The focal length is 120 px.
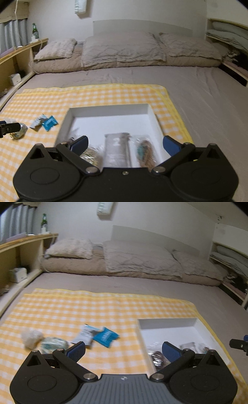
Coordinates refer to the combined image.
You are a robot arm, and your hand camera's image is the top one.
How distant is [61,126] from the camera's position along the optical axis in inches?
13.44

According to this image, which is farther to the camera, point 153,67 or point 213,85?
point 153,67

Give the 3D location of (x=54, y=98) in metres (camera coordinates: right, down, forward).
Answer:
(-0.411, -0.054, 0.562)

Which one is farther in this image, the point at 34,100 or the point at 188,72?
the point at 188,72

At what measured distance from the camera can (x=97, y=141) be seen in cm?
36.1

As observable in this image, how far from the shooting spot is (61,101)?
0.544 meters

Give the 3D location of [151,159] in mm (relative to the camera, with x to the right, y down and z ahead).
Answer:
(69, 142, 292)

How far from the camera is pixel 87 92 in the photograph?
59.8 cm

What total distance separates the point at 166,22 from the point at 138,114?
119.7 centimetres

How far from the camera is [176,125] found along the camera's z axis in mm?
417

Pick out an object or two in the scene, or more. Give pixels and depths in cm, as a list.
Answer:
- yellow checked cloth [93, 96]: 56.7 cm
- white open box [108, 111]: 44.8 cm

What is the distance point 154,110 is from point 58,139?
0.392 meters

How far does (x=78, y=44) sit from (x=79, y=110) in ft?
2.897

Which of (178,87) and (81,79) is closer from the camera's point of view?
(178,87)

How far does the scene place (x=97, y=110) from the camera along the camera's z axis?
44.0 centimetres

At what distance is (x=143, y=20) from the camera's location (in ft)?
3.205

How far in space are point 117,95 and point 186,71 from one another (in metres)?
0.656

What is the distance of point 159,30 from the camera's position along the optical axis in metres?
1.051
